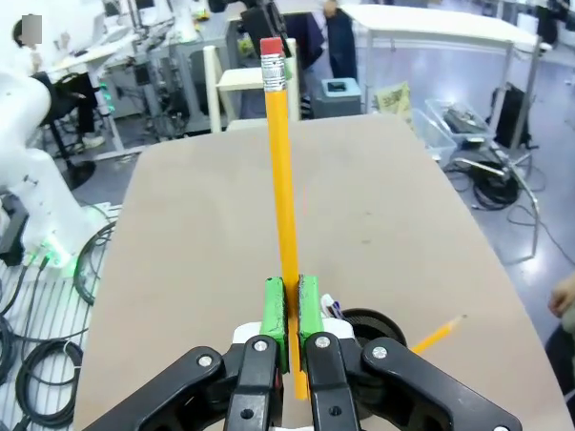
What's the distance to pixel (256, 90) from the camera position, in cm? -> 290.9
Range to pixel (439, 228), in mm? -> 487
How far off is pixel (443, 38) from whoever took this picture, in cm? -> 144.2
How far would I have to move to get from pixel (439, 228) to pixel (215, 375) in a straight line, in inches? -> 18.5
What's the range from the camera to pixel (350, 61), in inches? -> 92.6
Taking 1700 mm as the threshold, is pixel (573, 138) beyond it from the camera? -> Yes
